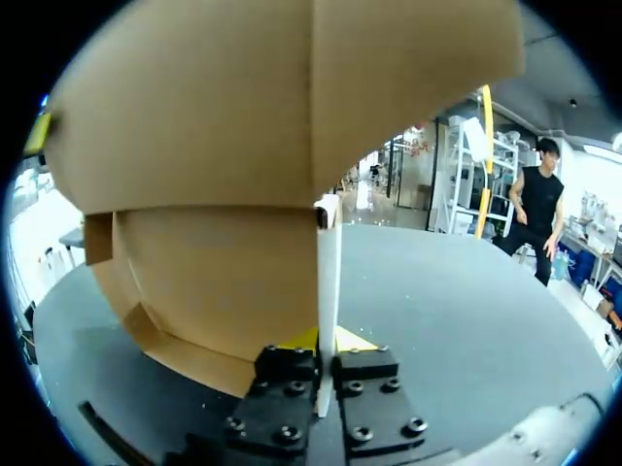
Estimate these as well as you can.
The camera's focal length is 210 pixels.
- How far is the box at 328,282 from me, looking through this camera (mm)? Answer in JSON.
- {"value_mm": 72}
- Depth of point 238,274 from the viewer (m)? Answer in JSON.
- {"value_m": 0.109}
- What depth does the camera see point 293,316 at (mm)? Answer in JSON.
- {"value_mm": 116}
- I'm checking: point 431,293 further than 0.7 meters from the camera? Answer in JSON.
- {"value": false}
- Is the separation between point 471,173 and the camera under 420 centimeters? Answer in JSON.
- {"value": true}
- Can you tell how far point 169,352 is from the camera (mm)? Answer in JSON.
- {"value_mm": 136}
